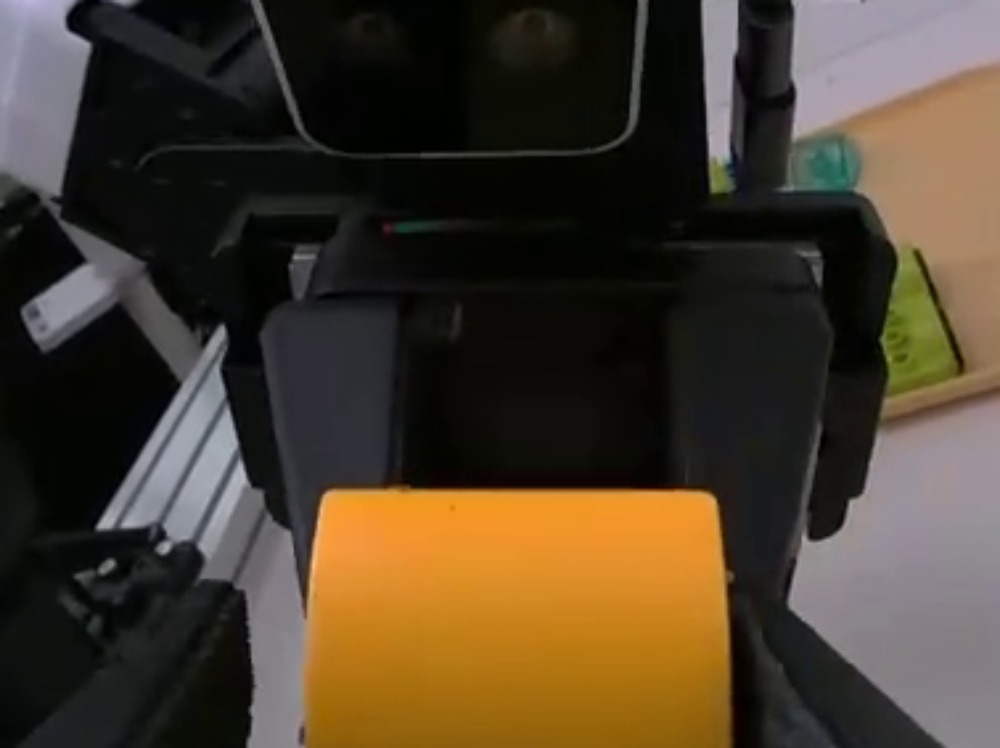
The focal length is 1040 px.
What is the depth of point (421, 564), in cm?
8.4
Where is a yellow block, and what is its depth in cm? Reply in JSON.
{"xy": [519, 696], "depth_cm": 8.0}
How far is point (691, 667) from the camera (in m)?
0.08
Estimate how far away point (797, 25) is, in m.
0.75
